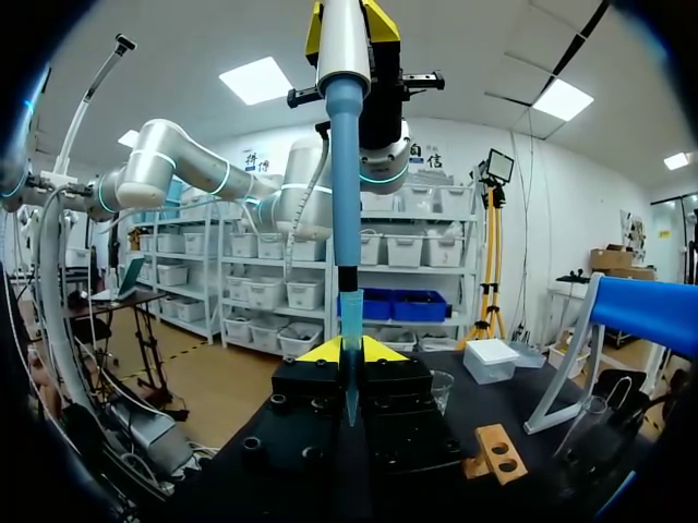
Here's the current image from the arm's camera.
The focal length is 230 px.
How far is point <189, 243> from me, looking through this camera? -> 2.06 metres
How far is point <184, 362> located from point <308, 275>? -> 1.55 metres
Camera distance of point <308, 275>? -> 2.32 metres
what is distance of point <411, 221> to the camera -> 2.05 metres
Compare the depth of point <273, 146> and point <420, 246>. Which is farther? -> point <273, 146>
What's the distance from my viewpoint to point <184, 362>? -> 1.51 metres
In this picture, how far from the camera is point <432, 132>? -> 2.21 metres
